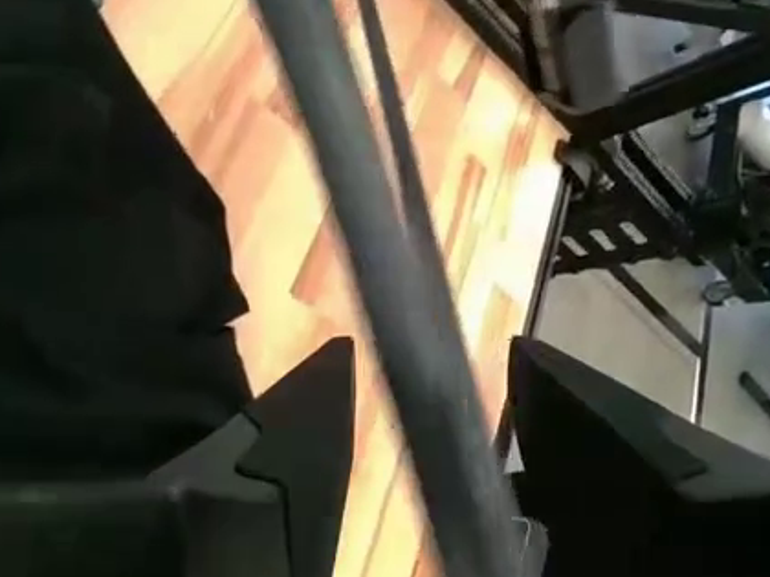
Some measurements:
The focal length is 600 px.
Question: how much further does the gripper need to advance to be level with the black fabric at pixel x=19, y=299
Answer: 12.7 cm

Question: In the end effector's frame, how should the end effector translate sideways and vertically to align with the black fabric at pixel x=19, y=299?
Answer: left 16.1 cm, down 4.1 cm

